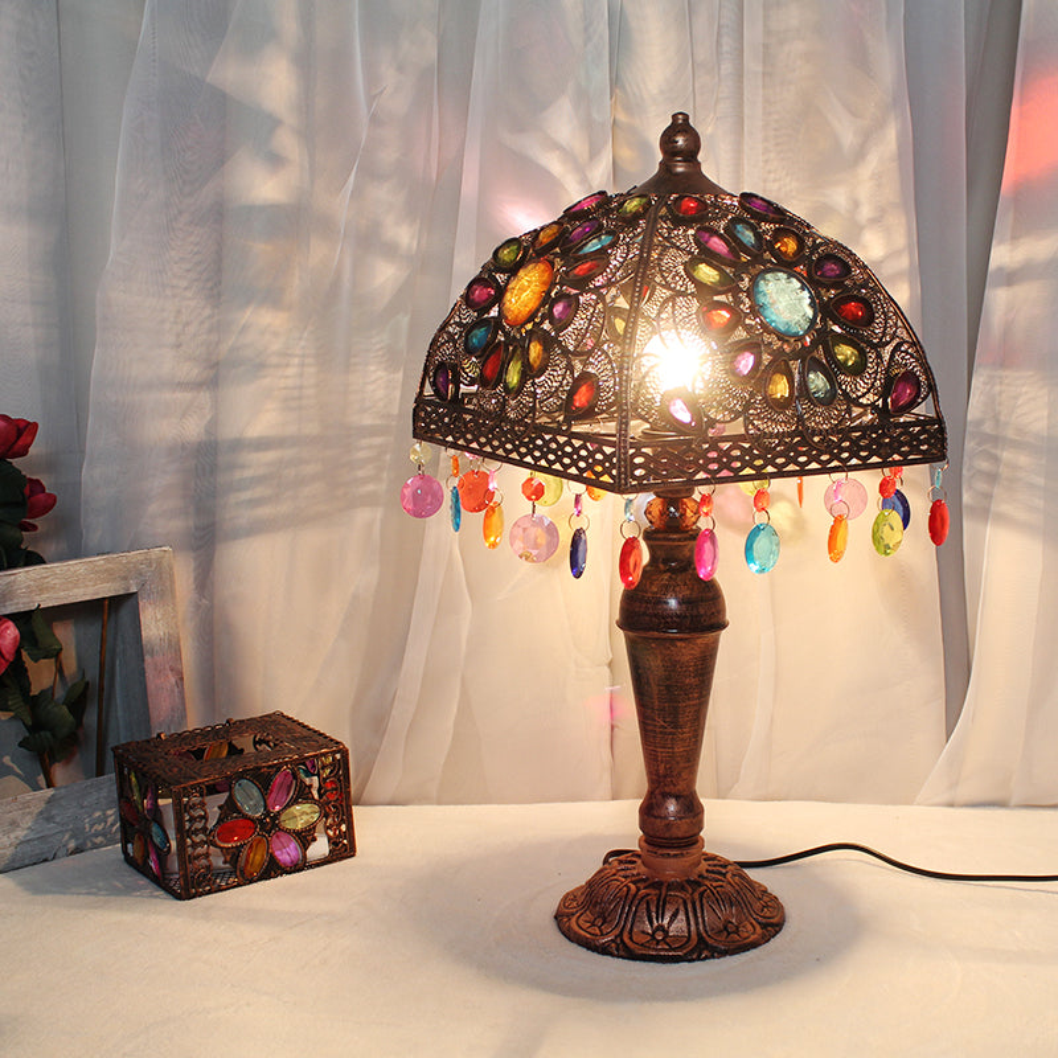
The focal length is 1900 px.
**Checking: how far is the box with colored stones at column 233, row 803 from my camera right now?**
Depth: 115.3 centimeters.

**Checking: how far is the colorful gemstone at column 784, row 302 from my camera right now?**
Depth: 93.5 centimeters.

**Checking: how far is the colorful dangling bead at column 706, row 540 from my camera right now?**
Depth: 96.9 centimeters.

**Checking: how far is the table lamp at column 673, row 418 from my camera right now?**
Depth: 92.8 centimeters.

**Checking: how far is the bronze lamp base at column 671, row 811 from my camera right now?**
Depth: 107.0 centimeters.

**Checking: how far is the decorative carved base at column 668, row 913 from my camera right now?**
Depth: 106.8 centimeters.

